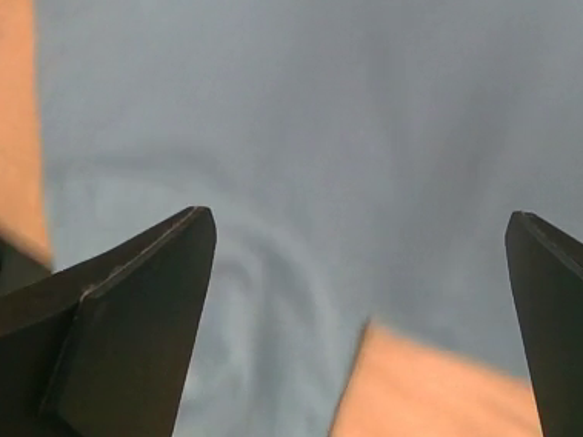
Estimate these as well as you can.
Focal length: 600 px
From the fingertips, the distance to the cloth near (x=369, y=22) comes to 7.7 in.
